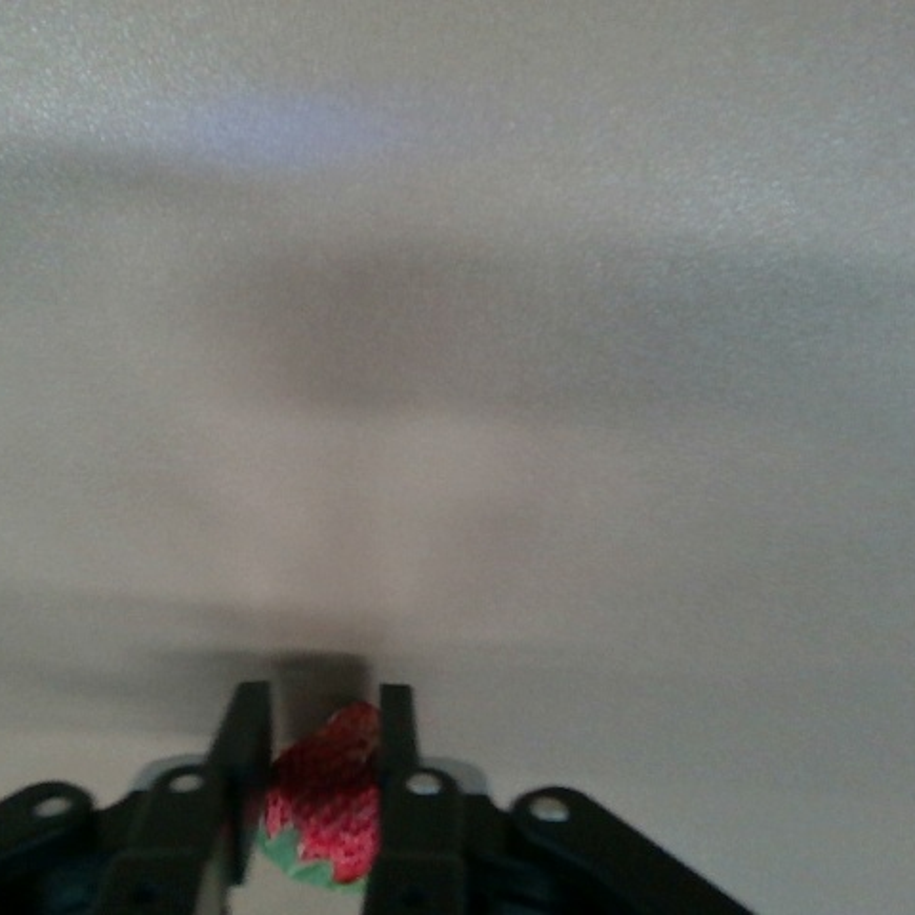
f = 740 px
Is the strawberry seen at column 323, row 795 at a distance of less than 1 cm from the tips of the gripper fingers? Nope
